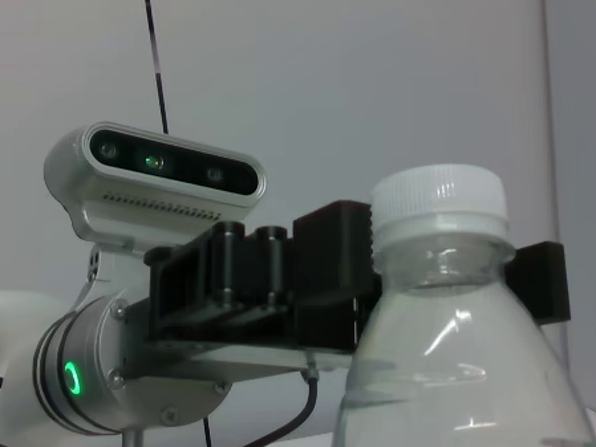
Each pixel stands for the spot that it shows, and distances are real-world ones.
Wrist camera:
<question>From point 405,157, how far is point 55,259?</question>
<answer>33.3cm</answer>
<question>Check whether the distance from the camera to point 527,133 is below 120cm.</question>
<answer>yep</answer>
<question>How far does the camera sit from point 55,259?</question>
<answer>70.8cm</answer>
